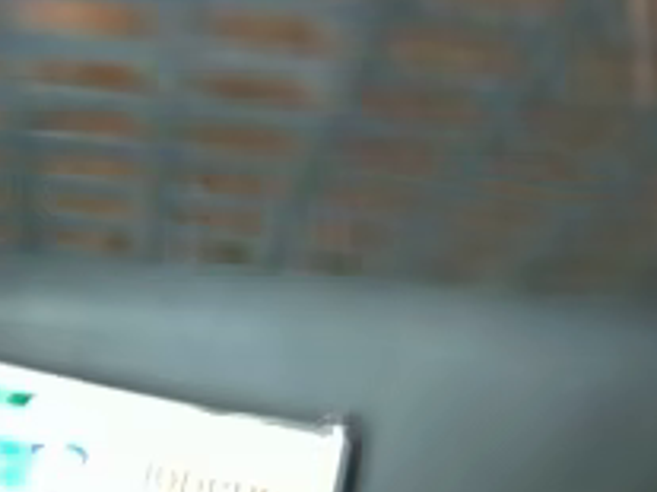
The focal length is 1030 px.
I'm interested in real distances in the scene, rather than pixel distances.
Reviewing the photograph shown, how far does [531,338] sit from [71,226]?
0.156m

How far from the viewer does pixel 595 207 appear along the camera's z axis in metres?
0.286

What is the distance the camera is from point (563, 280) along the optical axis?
1.094 ft

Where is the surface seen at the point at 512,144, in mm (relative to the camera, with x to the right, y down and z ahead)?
(42, -23, 256)

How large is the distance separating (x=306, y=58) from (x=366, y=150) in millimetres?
42

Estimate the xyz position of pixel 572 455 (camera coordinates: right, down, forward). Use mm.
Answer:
(77, 68, 342)

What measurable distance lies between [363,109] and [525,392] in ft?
0.467

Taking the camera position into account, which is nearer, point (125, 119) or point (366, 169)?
point (125, 119)

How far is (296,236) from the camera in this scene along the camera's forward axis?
1.003 feet

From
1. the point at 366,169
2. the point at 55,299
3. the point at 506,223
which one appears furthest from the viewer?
the point at 55,299

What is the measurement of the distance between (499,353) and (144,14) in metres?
0.189

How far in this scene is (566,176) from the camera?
0.271 meters

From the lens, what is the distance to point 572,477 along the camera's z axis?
339 millimetres

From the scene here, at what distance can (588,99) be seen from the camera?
0.237 meters

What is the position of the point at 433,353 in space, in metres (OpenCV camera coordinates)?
(0.033, 0.036, 0.346)

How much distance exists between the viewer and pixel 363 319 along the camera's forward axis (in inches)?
13.53

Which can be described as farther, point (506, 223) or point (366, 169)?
point (506, 223)

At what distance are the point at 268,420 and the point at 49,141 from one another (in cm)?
11.2

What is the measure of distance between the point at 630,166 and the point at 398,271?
0.086 m

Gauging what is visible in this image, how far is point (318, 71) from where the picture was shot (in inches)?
8.98

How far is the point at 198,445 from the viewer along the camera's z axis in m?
0.294

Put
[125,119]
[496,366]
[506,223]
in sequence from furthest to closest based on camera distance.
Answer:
[496,366], [506,223], [125,119]

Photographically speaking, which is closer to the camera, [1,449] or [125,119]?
[125,119]
